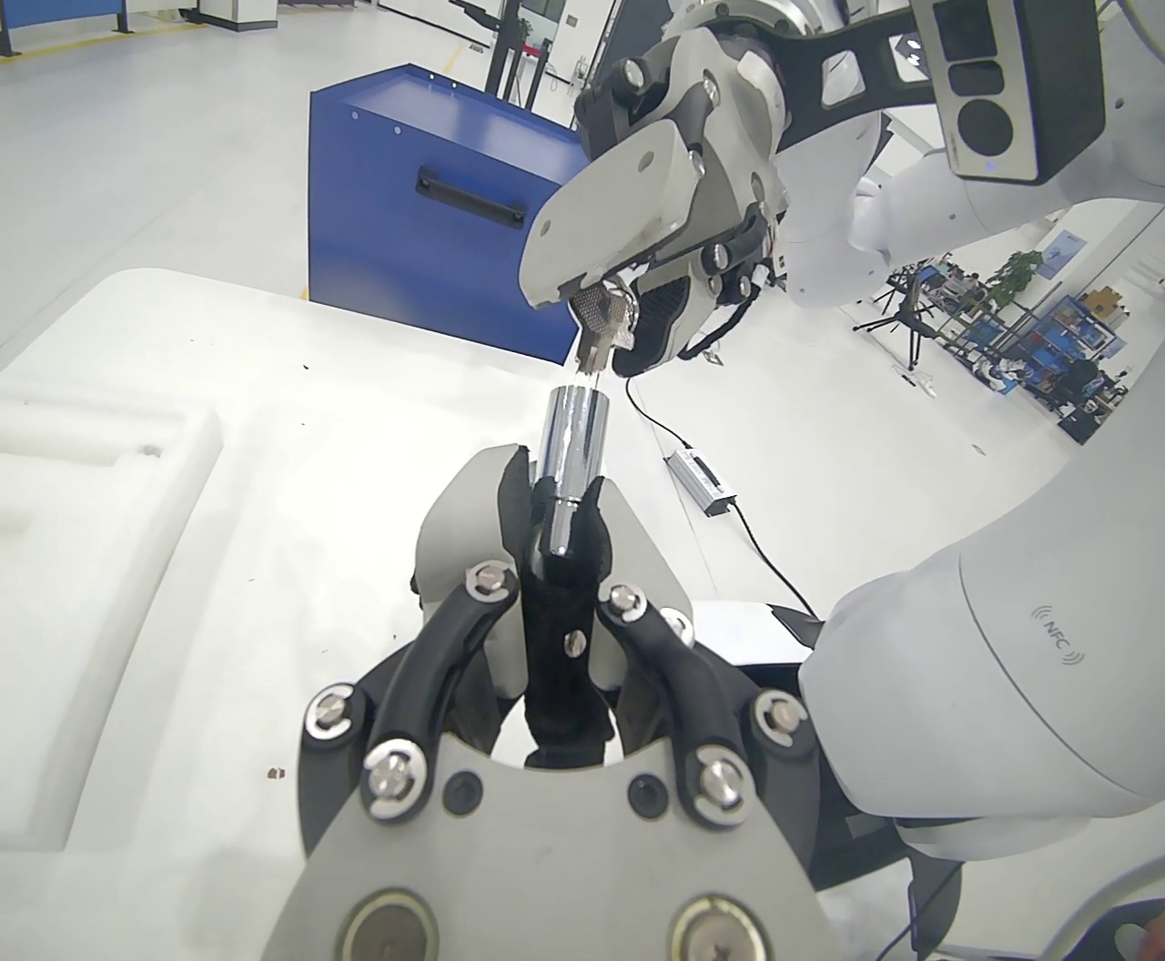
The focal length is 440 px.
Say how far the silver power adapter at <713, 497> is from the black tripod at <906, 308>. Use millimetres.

4482 mm

